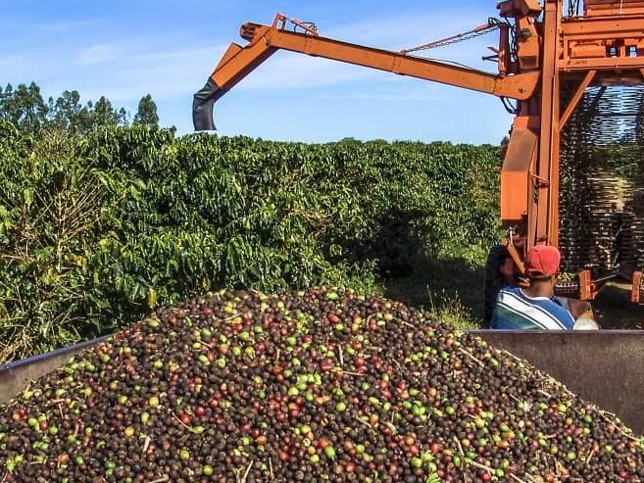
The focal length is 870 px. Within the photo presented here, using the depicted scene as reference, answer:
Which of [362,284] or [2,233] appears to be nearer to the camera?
[2,233]

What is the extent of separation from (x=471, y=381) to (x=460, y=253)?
11.5 m

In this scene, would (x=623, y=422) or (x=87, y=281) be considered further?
(x=87, y=281)

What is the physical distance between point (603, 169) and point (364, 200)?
13.3ft

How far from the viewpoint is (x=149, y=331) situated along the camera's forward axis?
11.2 feet

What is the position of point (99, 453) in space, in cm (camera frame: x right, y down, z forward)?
(-70, 67, 277)

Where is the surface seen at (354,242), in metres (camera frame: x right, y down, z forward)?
(0.42, 0.01, 11.35)

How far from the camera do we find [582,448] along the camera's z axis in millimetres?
3134

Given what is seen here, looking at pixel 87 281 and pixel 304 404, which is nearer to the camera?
pixel 304 404

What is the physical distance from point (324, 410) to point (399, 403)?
275mm

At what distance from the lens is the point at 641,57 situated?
7260 millimetres

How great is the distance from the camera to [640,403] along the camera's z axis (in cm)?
382

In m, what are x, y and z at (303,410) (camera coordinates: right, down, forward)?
(-0.06, 0.57, 2.92)

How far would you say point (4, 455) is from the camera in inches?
112

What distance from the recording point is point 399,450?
2.81m

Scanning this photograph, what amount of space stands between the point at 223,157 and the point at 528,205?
2.62 m

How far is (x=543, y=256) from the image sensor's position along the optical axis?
21.9 ft

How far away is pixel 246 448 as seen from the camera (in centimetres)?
276

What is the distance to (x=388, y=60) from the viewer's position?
869 centimetres

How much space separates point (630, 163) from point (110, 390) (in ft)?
20.8

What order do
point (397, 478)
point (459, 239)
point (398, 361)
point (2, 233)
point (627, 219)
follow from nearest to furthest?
point (397, 478), point (398, 361), point (2, 233), point (627, 219), point (459, 239)

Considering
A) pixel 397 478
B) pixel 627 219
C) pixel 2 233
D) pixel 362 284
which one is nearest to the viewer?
pixel 397 478

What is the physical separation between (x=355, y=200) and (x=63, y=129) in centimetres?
360
